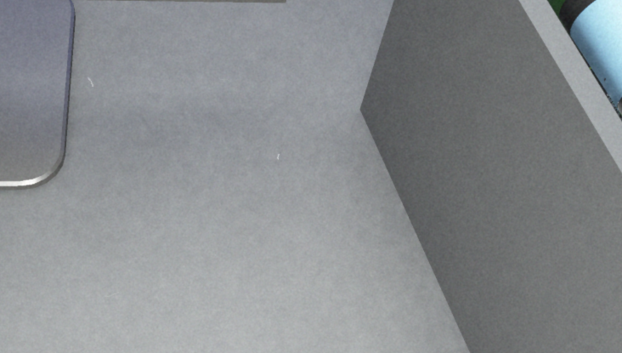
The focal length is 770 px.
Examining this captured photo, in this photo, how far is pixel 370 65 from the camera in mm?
591

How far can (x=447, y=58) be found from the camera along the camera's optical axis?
0.42 metres

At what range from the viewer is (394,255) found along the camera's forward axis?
20.41 inches

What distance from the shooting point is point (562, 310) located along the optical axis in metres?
0.37

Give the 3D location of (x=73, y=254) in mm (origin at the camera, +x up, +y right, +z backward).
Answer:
(-50, -152, -493)

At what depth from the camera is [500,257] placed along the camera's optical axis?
1.375 feet

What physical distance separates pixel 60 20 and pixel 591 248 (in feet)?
1.34

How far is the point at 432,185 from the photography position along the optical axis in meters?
0.48

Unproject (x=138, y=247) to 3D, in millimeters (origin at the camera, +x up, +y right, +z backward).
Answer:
(-46, -112, -500)

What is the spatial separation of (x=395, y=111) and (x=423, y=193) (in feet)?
0.19

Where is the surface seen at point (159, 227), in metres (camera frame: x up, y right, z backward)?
(-0.034, -0.100, -0.508)

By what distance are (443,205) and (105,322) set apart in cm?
22.0

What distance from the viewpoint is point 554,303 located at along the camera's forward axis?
378 mm

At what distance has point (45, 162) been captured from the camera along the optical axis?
51.0 cm

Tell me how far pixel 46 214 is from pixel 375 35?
281mm

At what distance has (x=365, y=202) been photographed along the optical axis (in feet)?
1.76
